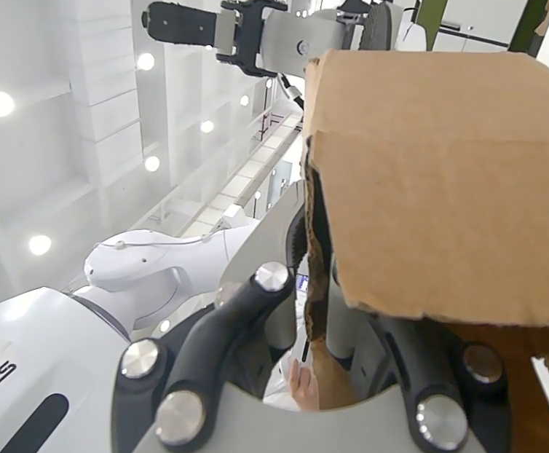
How far away from the viewer does the point at (x=143, y=218) sit? In feet, please.
Answer:
16.3
If I'm looking through this camera, how far away is the point at (x=56, y=98)? In feet, please.
Answer:
12.6
Give me the range from the camera to the point at (x=84, y=356). In feet, please.
Answer:
1.2
Tell me the distance from the viewpoint to the point at (x=220, y=93). In feet, please.
Answer:
18.3
What's the depth of the point at (x=401, y=151) in this frame? In feet, please.
Answer:
0.2
Identify the one closer to the camera: the point at (x=101, y=378) or the point at (x=280, y=162).
Answer:
point at (x=101, y=378)
I'm wondering how far the point at (x=401, y=151) is from the point at (x=220, y=93). In feet, please.
Answer:
19.6
